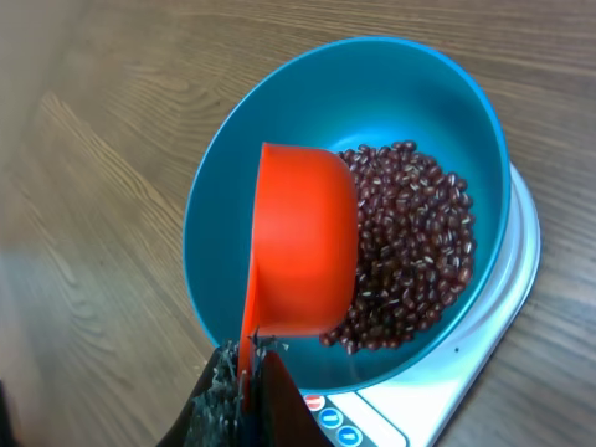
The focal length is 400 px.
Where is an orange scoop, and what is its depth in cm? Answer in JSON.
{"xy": [304, 252], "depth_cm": 10.7}
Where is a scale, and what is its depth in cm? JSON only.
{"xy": [365, 420], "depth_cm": 22.2}
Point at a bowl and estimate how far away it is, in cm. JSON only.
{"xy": [374, 91], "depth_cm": 21.5}
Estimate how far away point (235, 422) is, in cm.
6.2
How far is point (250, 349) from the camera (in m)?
0.087
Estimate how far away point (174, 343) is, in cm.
36.4
